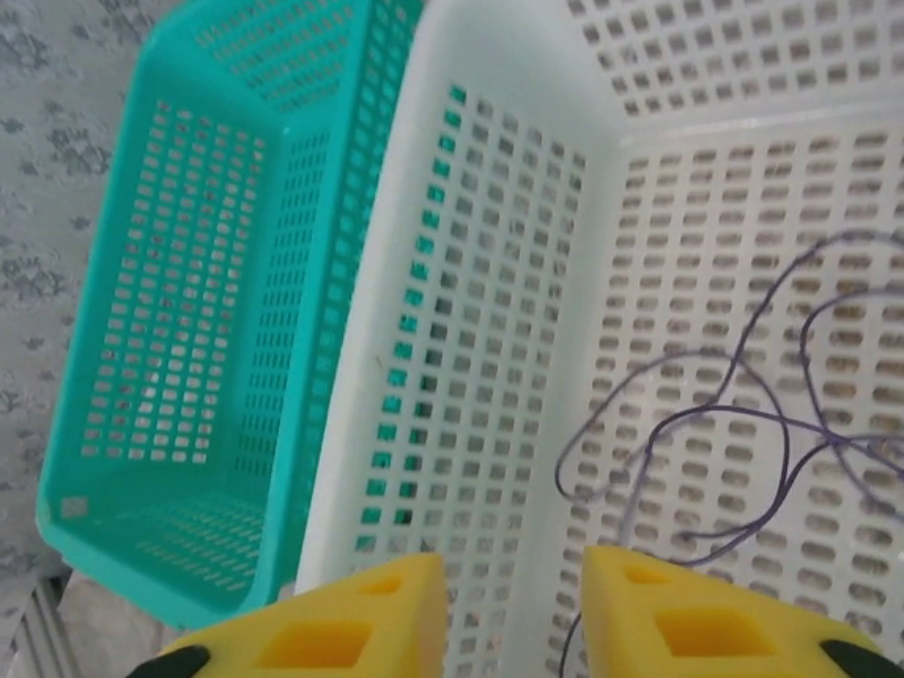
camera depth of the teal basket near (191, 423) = 43.9 cm
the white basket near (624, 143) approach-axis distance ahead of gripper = 22.9 cm
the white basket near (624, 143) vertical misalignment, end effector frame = up: 3.5 cm
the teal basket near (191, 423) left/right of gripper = left
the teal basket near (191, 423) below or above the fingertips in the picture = above
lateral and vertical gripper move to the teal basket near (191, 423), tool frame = left: 22.6 cm / down: 16.7 cm
